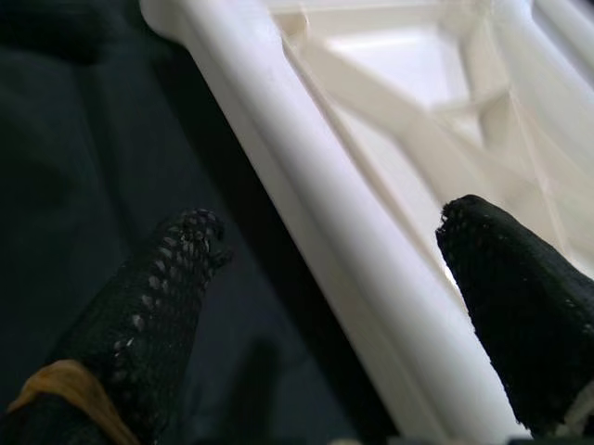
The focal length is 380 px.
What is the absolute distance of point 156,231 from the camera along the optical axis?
0.264 feet

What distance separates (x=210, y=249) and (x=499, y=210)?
67 mm

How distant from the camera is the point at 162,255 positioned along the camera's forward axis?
74 millimetres

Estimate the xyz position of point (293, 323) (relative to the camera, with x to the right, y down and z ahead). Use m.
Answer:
(-0.002, 0.051, 0.185)

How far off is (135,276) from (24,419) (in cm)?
2.5

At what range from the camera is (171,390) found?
0.066m

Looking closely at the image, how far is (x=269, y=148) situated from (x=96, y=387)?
12.7 centimetres

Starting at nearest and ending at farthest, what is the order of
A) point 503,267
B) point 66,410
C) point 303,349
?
point 66,410, point 503,267, point 303,349

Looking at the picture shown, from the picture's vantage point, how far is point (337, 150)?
166mm

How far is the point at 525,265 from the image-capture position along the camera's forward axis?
0.223 ft

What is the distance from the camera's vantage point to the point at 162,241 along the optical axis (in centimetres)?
7.7

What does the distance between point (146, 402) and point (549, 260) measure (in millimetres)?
73

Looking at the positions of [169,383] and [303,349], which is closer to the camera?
[169,383]

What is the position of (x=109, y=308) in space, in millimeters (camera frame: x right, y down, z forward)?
(-31, 15, 62)

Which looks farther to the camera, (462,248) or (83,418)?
(462,248)

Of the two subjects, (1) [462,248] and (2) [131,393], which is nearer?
(2) [131,393]

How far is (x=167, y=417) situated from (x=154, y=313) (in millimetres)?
18

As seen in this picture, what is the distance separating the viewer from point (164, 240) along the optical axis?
7.7cm

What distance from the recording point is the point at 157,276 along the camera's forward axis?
69 millimetres

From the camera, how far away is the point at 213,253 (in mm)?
92

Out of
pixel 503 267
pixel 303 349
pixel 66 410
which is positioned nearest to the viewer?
pixel 66 410

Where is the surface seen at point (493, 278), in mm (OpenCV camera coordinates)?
(40, 12, 76)
